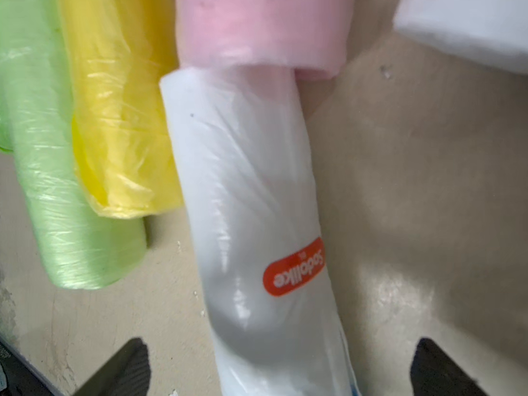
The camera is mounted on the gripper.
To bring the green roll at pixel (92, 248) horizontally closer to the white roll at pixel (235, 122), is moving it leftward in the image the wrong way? Yes.
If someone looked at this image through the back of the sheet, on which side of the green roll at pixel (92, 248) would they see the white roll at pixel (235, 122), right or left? Left.
